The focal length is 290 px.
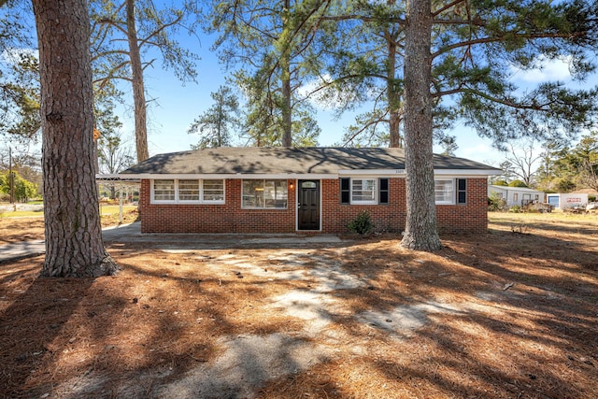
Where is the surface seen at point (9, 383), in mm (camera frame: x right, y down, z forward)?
(-2184, 1390, 2191)

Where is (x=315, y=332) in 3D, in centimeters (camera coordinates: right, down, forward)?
(17, 142, 310)

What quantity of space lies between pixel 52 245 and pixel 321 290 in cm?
411

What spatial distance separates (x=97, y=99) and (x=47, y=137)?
1556cm

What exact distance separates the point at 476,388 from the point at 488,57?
9.03 meters

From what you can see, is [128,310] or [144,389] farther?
[128,310]

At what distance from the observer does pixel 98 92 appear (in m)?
16.2

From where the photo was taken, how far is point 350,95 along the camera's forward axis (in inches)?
366

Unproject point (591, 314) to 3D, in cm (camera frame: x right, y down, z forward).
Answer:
(371, 146, 368)

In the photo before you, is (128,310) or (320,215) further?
(320,215)

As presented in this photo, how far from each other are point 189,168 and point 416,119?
8.33m

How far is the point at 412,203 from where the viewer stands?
24.1 feet

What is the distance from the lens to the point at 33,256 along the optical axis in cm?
692

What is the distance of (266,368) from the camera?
2395 millimetres

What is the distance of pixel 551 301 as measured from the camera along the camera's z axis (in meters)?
4.18

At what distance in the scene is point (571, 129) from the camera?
23.2 ft

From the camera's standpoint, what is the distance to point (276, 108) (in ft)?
36.3

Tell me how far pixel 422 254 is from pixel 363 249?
1.63m

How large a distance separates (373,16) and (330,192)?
19.4ft

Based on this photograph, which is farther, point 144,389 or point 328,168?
point 328,168

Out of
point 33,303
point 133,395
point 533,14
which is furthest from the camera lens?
point 533,14

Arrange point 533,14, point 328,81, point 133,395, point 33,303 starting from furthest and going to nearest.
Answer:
point 328,81, point 533,14, point 33,303, point 133,395

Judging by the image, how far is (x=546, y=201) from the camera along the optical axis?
113ft
